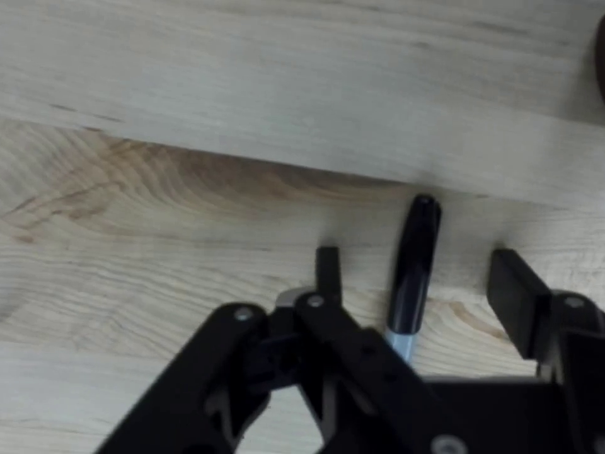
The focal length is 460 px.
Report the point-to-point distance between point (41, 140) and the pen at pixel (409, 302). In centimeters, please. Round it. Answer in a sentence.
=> The distance from point (41, 140) to the pen at pixel (409, 302) is 13 centimeters.
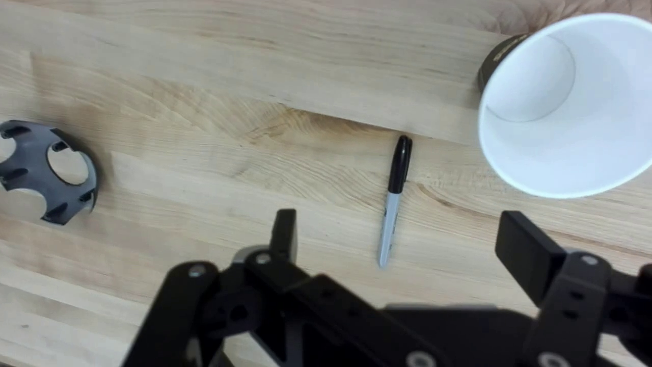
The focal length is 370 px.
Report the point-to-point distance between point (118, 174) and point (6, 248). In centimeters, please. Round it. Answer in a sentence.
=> The distance from point (118, 174) to point (6, 248) is 24 centimeters.
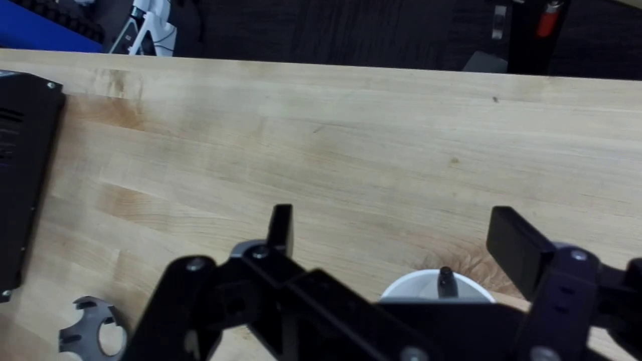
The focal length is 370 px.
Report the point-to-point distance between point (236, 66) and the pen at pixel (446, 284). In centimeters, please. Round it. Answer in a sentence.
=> The distance from point (236, 66) to the pen at pixel (446, 284) is 36 centimeters.
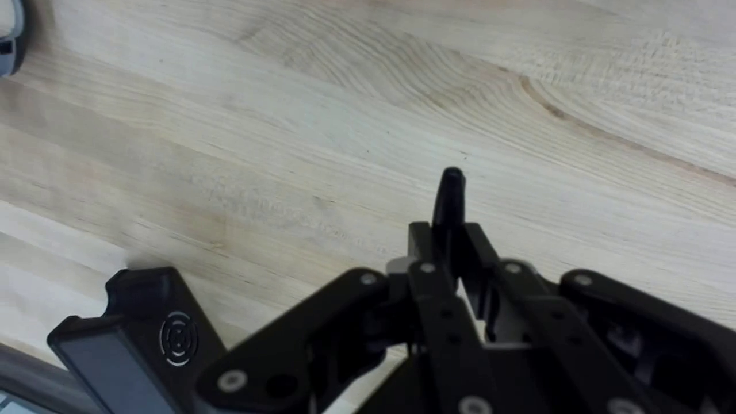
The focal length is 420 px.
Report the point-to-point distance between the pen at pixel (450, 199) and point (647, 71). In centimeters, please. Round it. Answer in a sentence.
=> The distance from the pen at pixel (450, 199) to point (647, 71) is 15 centimeters.
